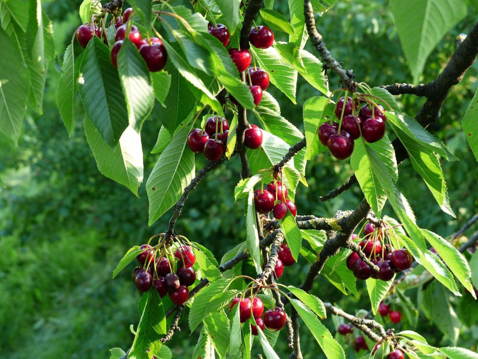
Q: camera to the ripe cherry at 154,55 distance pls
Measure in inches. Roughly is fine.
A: 23 inches
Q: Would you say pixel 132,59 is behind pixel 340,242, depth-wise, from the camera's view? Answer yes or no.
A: no
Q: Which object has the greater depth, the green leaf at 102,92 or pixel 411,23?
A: the green leaf at 102,92
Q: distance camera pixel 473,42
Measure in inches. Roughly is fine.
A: 26 inches
